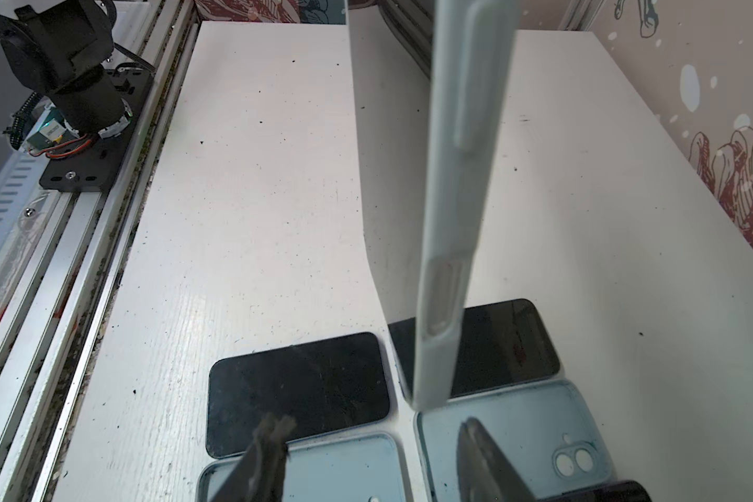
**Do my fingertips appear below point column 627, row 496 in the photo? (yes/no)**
No

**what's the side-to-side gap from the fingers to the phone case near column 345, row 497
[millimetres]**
Left: 19 millimetres

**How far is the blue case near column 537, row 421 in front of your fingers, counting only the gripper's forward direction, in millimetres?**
~138 millimetres

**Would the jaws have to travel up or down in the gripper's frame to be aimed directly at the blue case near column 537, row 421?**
Down

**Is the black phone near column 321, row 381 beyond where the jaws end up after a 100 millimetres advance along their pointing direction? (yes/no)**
Yes

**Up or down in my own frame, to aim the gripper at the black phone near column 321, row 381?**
Down

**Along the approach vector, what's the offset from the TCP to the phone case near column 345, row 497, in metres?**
~0.092 metres

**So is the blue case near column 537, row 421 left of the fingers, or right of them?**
Right

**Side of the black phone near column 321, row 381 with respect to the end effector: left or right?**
Left

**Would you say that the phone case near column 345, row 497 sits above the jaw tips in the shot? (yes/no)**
No

